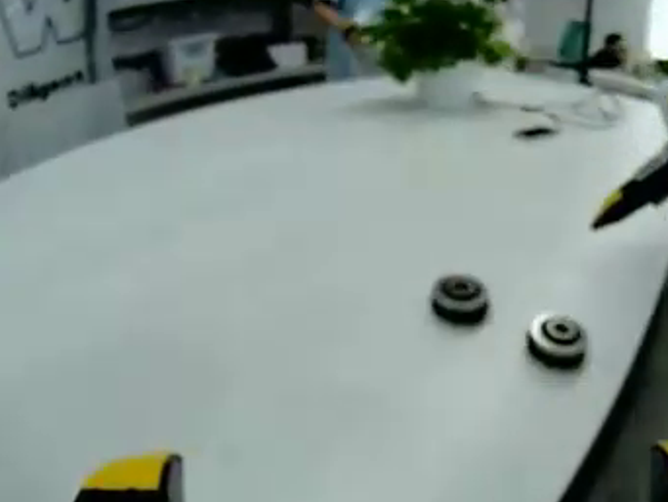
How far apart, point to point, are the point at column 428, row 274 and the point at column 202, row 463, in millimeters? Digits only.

272

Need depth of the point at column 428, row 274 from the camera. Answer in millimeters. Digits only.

403

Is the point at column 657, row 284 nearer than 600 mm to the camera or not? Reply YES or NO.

YES

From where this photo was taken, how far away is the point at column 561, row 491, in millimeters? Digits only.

183

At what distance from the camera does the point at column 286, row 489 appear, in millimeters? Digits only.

219

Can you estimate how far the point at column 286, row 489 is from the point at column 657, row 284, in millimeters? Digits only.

391

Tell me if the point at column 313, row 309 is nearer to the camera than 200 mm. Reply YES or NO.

NO

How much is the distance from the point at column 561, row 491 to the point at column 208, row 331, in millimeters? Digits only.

312

